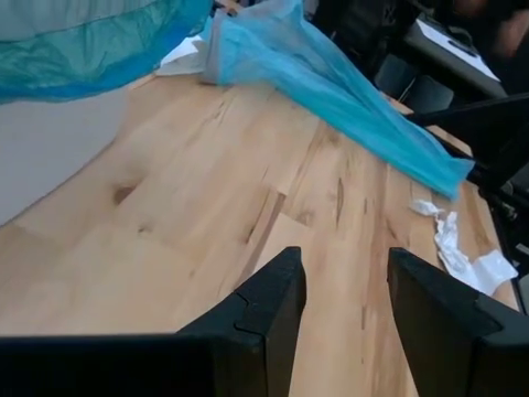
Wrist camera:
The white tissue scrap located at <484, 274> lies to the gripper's right.
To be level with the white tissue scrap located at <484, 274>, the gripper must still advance 32.4 cm.
